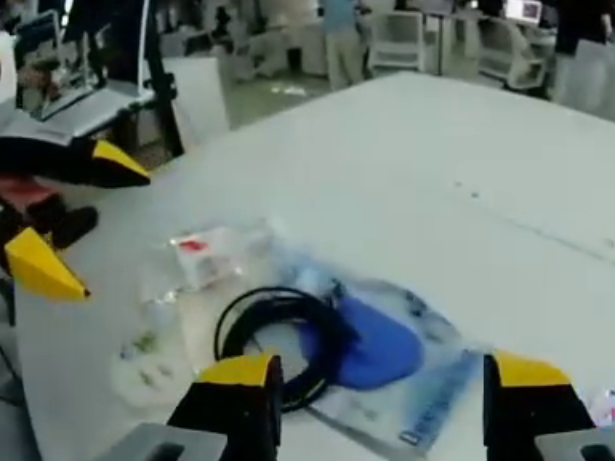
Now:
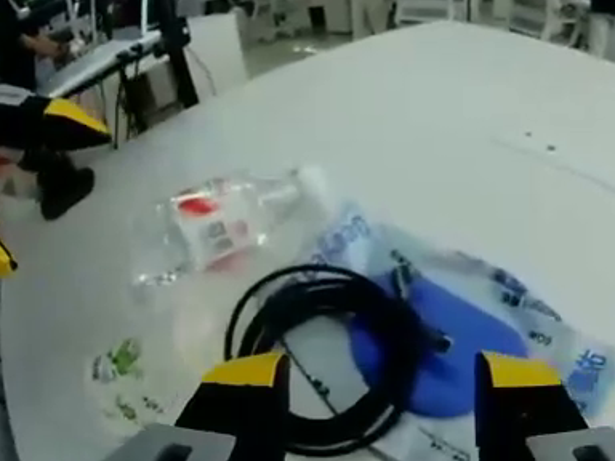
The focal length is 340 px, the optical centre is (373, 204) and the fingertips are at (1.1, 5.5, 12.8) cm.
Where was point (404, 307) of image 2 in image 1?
[335, 314]
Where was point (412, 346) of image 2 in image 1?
[340, 340]
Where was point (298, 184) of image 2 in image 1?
[268, 230]
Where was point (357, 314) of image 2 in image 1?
[305, 320]
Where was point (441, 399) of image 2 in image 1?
[359, 375]
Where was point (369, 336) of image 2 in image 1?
[311, 334]
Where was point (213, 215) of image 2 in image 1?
[204, 251]
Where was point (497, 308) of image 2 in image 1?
[404, 317]
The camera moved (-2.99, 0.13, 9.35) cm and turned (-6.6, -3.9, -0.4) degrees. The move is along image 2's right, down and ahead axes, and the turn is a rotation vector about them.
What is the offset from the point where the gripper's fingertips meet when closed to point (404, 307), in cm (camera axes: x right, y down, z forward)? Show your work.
Match in image 1: (335, 314)
Lens distortion: small
Corrected for the turn = (335, 314) rotated by (6.6, 3.9, 0.4) degrees = (358, 271)
Disparity in x = 358 - 404 = -46 px
Pixels from centre = 358 - 373 = -15 px
Depth = (focal length * move right - pixels from centre * move ahead) / disparity = (340 * (-2.99) - (-15) * 9.35) / (-46) = (-1016.6 - (-140.25)) / (-46) = -876.35 / (-46) = 19.1 cm
Right of the camera ~ 1.8 cm
Down from the camera ~ 6.0 cm
Offset = (right, down, depth) - fingertips = (1.8, 6.0, 19.1) - (1.1, 5.5, 12.8) = (0.7, 0.5, 6.3) cm
Is that point where the fingertips would close? no
